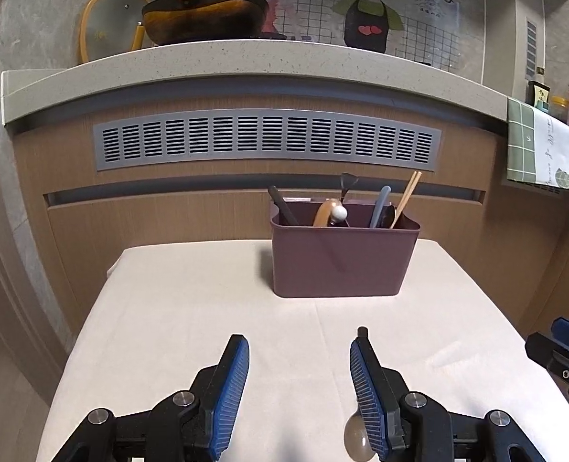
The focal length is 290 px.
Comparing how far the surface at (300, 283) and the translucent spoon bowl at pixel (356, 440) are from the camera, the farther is the surface at (300, 283).
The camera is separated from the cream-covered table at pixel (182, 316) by 337 millimetres.
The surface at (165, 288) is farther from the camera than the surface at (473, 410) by 173 millimetres.
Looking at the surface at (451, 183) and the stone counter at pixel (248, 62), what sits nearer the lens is the stone counter at pixel (248, 62).
